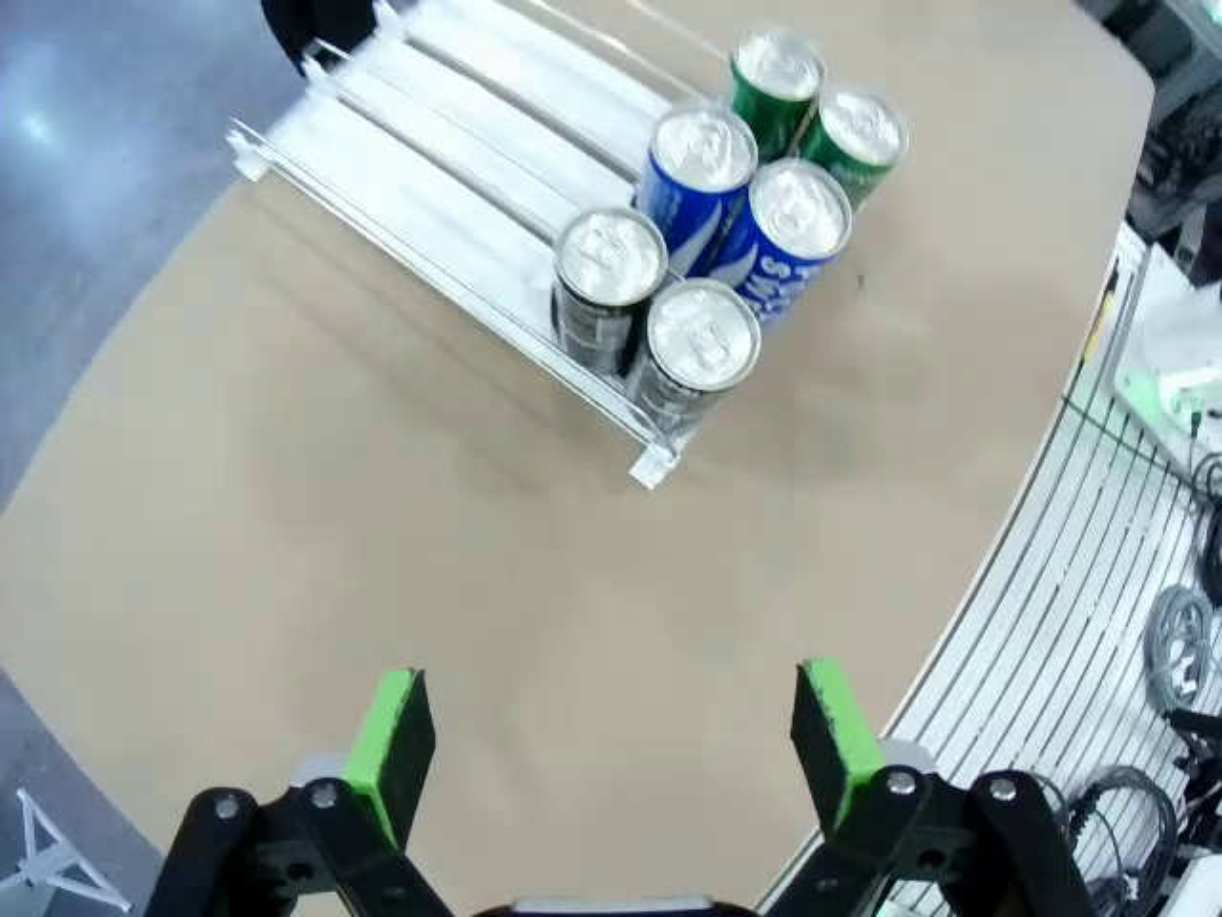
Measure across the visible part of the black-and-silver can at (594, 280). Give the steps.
Physical size ≈ 4.4 cm
Edges: (556, 262), (642, 304)
Size in pixels = √((642 - 556)² + (304 - 262)²) = 96 px
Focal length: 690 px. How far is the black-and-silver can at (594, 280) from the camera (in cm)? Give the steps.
Depth = focal length · physical size / size in pixels = 690 · 4.4 / 96 = 31.6 cm
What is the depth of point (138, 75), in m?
1.371
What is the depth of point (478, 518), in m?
0.411
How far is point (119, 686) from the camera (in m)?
0.369
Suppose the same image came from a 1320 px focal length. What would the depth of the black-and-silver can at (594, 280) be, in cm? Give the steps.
Depth = focal length · physical size / size in pixels = 1320 · 4.4 / 96 = 60.5 cm
